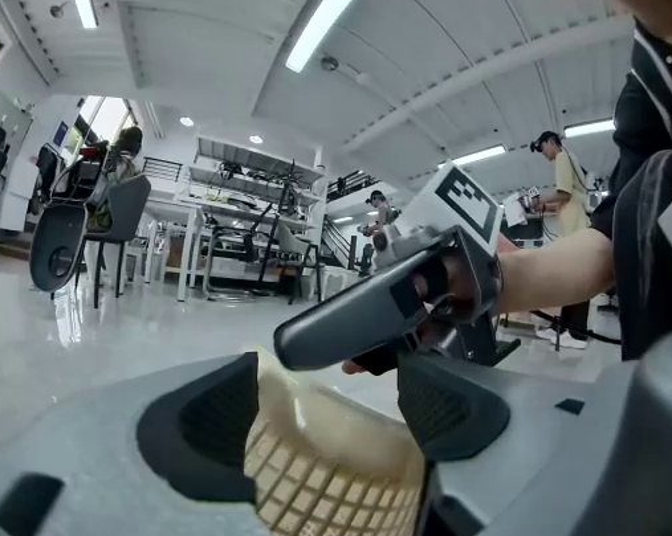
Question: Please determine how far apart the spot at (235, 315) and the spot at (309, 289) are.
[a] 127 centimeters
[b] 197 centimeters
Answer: a

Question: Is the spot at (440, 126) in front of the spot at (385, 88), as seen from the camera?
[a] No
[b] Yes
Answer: a

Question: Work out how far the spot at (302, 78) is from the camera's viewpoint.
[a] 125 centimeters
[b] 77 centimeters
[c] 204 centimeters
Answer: c

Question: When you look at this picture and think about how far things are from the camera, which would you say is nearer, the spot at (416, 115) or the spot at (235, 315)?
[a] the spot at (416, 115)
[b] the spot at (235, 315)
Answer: b

